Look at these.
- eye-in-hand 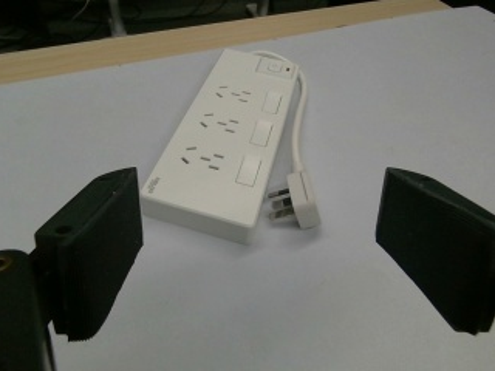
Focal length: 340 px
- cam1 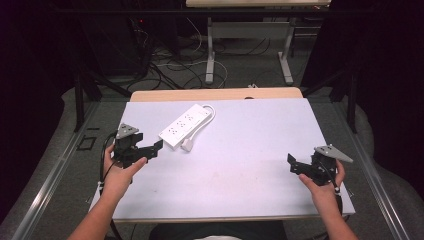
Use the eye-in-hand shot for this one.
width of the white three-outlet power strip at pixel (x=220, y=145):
0.086 meters.
